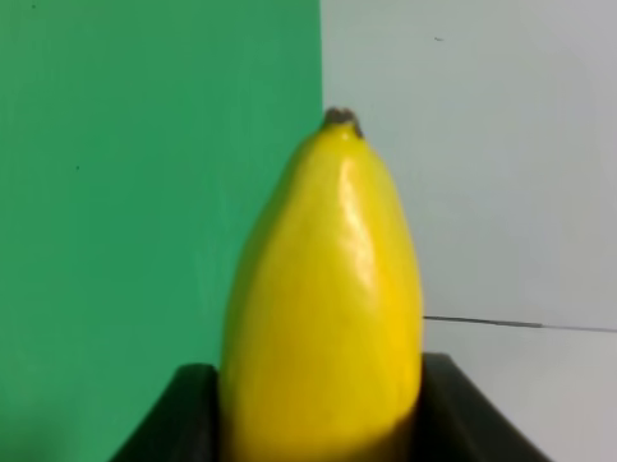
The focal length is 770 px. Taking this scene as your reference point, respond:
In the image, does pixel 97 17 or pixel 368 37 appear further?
pixel 368 37

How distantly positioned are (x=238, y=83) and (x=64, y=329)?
244 millimetres

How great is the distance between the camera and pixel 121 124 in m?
0.412

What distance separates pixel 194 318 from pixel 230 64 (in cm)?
17.8

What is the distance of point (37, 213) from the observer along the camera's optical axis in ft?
1.148

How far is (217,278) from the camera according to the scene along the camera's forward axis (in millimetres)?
522

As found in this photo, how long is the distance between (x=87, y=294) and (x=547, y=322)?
44.9cm

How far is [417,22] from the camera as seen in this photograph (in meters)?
0.672

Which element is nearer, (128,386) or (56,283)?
(56,283)

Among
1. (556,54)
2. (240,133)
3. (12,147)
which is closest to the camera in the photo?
(12,147)

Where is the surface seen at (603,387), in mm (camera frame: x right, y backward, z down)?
(255, -695, 135)

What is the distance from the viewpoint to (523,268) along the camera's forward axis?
2.269ft

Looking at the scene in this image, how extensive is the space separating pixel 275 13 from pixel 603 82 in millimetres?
269

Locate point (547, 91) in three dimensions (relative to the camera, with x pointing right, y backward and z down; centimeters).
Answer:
(19.6, -65.3, -11.5)

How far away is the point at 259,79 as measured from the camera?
0.583 m

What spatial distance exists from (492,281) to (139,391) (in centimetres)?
37.7

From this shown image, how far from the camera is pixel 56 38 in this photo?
0.363 metres

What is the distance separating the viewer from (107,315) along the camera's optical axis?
0.401 metres

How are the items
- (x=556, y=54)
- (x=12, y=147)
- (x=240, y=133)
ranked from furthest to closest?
(x=556, y=54)
(x=240, y=133)
(x=12, y=147)

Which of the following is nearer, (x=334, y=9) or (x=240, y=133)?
(x=240, y=133)

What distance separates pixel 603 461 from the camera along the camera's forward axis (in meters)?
0.710

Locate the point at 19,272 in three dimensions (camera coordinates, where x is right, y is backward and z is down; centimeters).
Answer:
(-12.7, -33.9, 1.8)

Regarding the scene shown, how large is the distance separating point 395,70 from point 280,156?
0.462ft
